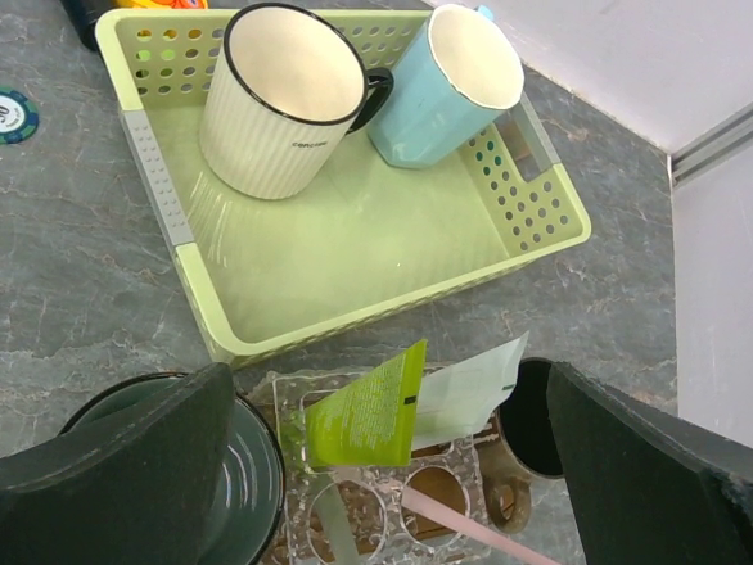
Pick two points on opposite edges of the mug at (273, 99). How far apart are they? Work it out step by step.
Actual size ≈ 8.1 cm
Opposite edges: (219, 56), (333, 148)
Apparent size = √((333 - 219)² + (148 - 56)²) = 146 px
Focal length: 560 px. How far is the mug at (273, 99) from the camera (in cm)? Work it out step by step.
Distance = focal length × actual size / apparent size = 560 × 8.1 / 146 = 31.1 cm
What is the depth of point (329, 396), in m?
0.257
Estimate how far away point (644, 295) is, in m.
0.552
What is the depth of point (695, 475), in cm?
7.7
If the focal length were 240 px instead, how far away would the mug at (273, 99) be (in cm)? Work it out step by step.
Distance = focal length × actual size / apparent size = 240 × 8.1 / 146 = 13.3 cm
